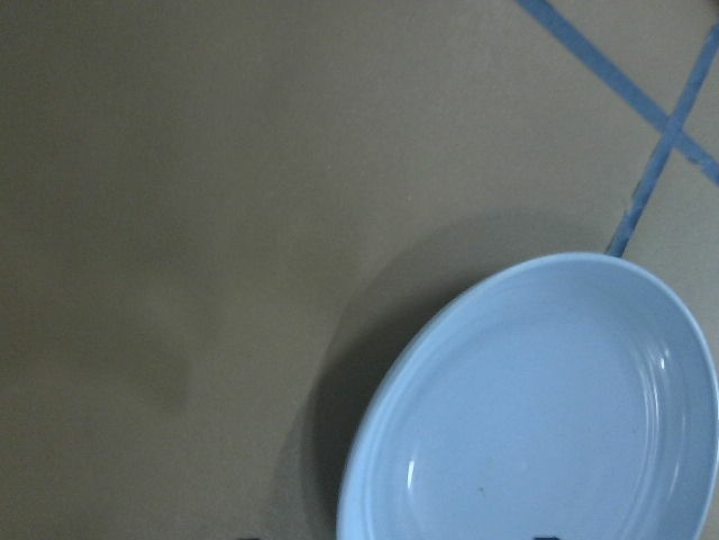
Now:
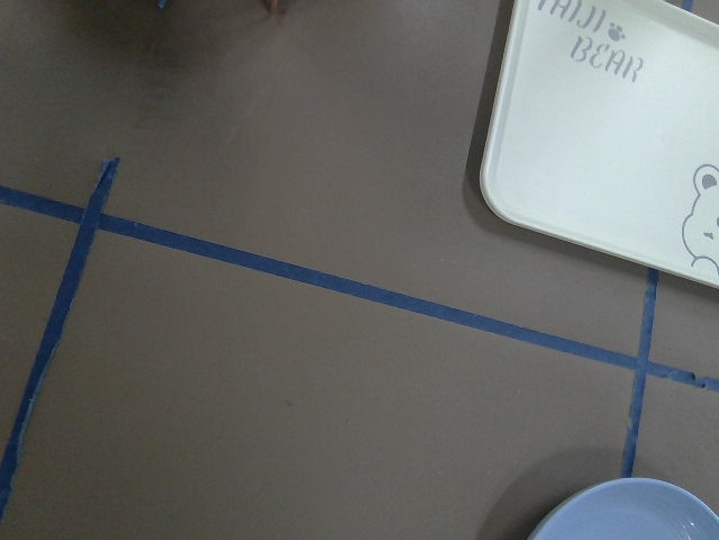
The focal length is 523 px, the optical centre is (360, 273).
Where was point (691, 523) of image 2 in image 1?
[666, 367]
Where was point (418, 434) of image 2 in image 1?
[308, 82]
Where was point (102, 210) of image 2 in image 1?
out of view
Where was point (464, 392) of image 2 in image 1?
[408, 46]
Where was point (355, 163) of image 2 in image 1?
out of view
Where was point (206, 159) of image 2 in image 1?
out of view
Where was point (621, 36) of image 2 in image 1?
out of view
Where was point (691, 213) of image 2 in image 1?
out of view
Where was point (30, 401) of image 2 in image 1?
out of view
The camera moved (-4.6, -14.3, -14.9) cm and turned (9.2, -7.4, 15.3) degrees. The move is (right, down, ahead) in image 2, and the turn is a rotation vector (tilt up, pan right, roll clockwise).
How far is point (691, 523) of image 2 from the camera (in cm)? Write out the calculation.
Same point in image 1: (666, 367)
Lens distortion: small
Corrected for the turn = (666, 367) rotated by (-9.2, 7.4, -15.3) degrees = (804, 363)
Parallax in y = 363 - 523 = -160 px
Pixels from centre = 363 - 273 = 90 px
Depth = (focal length * move down - pixels from centre * move ahead) / parallax = (523 * (-14.3) - 90 * (-14.9)) / (-160) = (-7478.9 - (-1341)) / (-160) = -6137.9 / (-160) = 38.4 cm
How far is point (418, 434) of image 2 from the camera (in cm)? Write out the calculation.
Same point in image 1: (308, 82)
Lens distortion: small
Corrected for the turn = (308, 82) rotated by (-9.2, 7.4, -15.3) degrees = (341, 184)
Parallax in y = 184 - 434 = -250 px
Pixels from centre = 184 - 273 = -89 px
Depth = (focal length * move down - pixels from centre * move ahead) / parallax = (523 * (-14.3) - (-89) * (-14.9)) / (-250) = (-7478.9 - 1326.1) / (-250) = -8805 / (-250) = 35.2 cm
